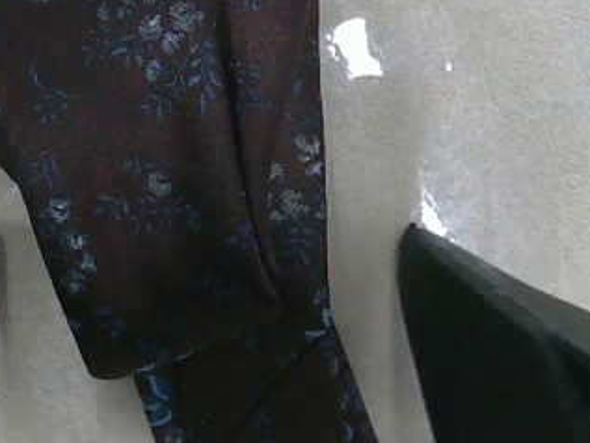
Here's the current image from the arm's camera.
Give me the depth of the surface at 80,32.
approximately 110 mm
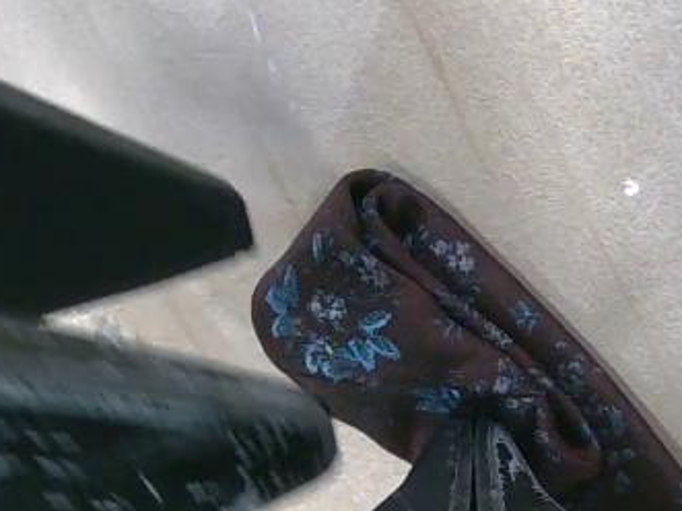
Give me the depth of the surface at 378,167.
approximately 160 mm
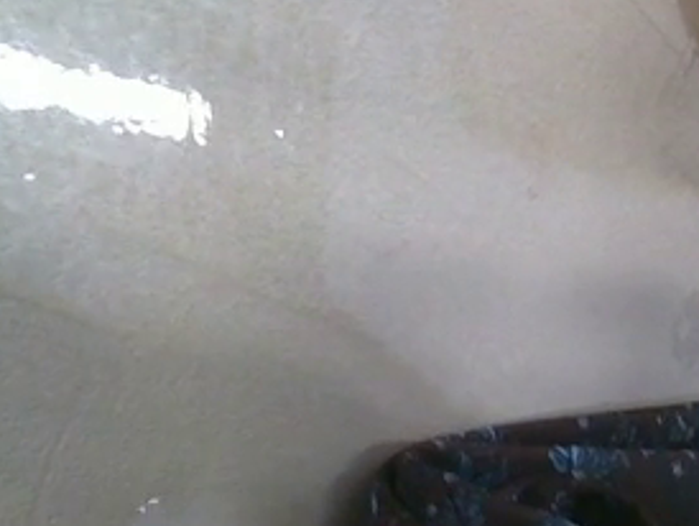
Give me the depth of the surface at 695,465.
approximately 238 mm
